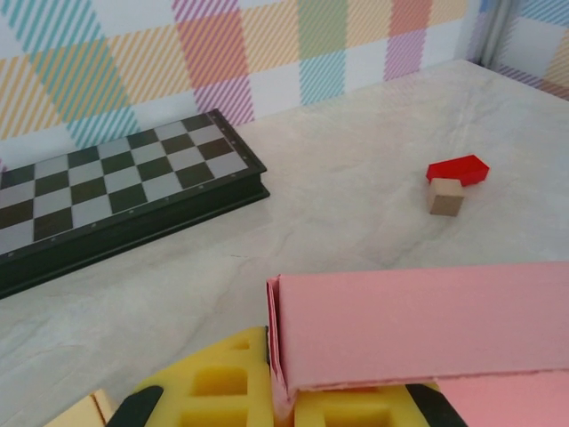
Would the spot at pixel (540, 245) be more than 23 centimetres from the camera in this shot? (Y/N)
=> Y
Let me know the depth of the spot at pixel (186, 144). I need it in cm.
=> around 46.4 centimetres
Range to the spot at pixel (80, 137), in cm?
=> around 47.2 centimetres
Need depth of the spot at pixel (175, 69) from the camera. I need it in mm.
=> around 474 millimetres
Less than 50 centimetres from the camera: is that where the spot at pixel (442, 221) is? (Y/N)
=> Y
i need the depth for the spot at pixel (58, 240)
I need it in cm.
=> around 35.1 centimetres
